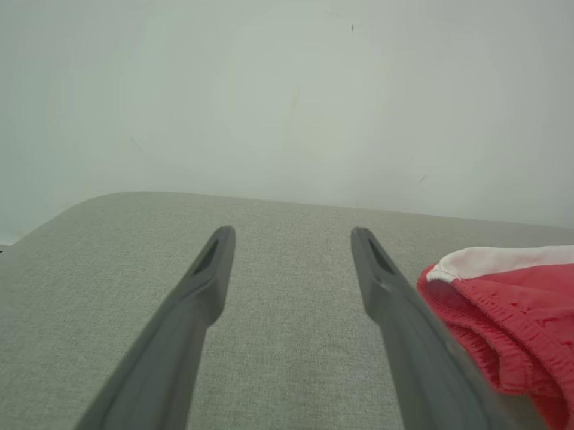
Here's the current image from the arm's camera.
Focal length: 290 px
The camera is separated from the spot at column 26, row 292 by 10 inches.
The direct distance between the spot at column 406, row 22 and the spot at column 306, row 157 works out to 11 inches.
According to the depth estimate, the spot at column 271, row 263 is 11 inches from the camera.
